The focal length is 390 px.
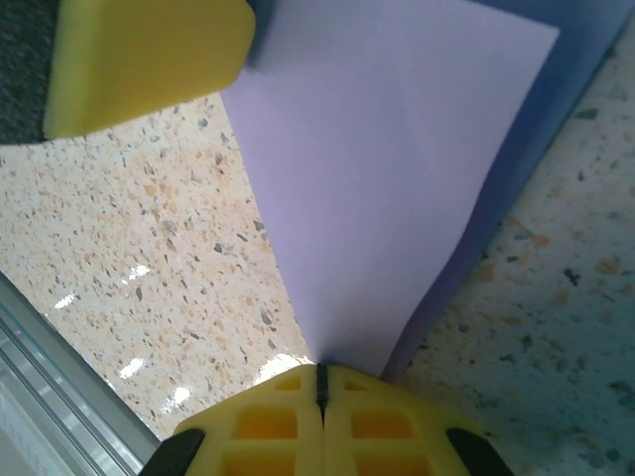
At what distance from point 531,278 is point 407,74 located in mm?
40

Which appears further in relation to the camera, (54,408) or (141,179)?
(54,408)

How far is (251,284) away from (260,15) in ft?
0.206

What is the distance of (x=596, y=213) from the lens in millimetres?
58

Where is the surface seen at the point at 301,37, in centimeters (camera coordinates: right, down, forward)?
(-0.3, -3.9, 7.4)

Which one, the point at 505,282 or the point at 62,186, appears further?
the point at 62,186

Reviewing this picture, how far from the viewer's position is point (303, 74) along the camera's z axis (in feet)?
0.249

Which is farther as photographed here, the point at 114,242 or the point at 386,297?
the point at 114,242

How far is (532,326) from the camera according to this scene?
6.8cm

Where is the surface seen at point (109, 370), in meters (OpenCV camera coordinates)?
(-0.091, 0.056, 0.167)

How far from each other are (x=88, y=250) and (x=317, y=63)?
0.121 meters

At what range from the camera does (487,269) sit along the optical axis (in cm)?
6.9

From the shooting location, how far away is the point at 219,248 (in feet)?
0.350

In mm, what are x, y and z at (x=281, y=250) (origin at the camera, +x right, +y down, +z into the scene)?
(-9, 2, 93)

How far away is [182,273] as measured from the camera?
0.391ft

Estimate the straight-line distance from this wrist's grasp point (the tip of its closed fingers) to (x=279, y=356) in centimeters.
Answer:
1.8

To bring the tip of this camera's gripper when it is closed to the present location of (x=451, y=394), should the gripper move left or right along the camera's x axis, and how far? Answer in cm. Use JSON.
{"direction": "right", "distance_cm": 2.6}

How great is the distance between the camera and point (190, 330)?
125mm

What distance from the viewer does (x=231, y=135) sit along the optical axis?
93 mm

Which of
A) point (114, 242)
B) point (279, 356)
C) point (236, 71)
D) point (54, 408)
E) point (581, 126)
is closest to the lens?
point (581, 126)

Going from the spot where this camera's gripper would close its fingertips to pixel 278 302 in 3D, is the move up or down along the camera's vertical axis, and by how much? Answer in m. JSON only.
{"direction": "up", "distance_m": 0.019}

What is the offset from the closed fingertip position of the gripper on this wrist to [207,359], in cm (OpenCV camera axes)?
(-3.7, 0.3, 3.1)

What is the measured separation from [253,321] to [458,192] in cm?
6.6

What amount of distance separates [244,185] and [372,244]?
0.037 meters

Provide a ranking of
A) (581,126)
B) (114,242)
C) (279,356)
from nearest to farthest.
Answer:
1. (581,126)
2. (279,356)
3. (114,242)

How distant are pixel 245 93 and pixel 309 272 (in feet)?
0.138

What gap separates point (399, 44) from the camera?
65 millimetres
